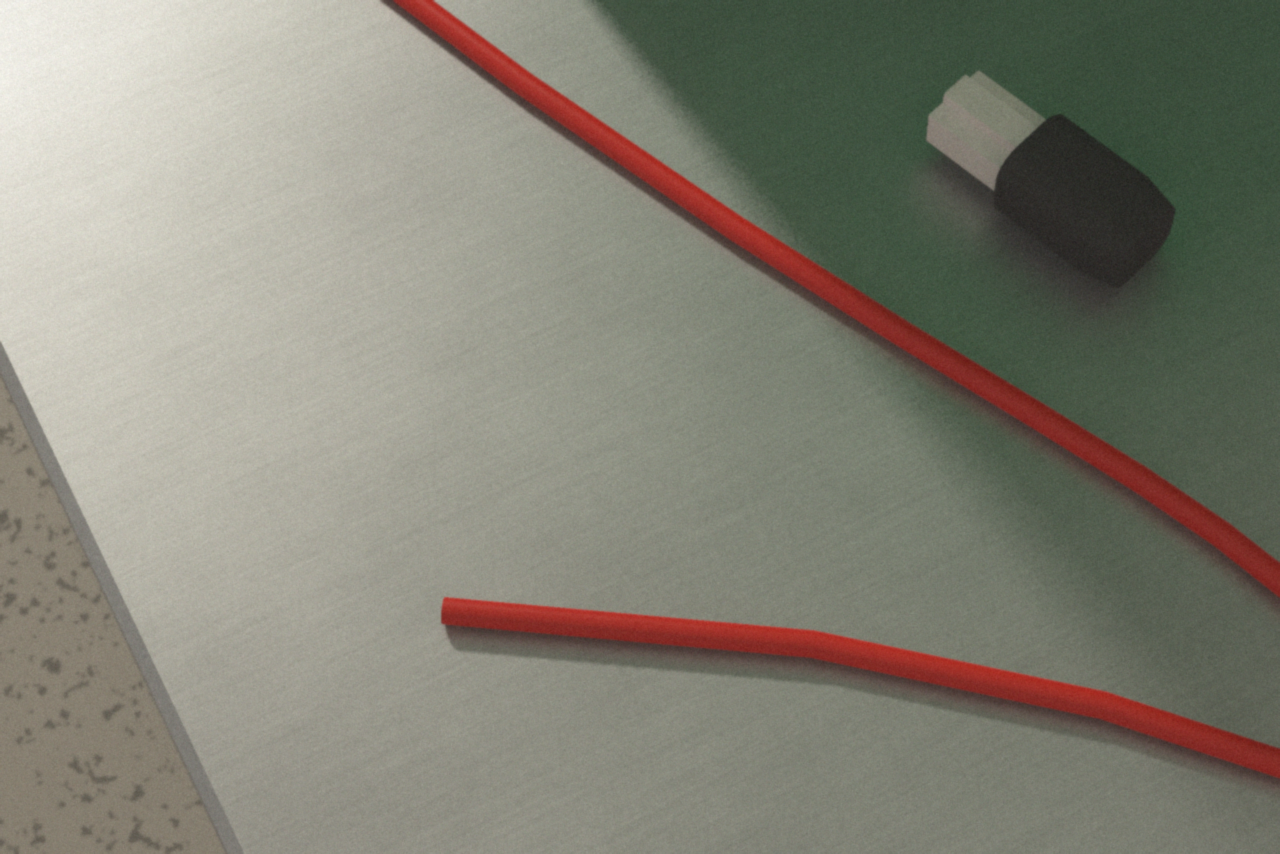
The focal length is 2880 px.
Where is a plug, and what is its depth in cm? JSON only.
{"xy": [1054, 180], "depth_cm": 43.0}
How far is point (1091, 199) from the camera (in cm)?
42.8
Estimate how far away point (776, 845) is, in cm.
39.5
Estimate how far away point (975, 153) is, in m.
0.438
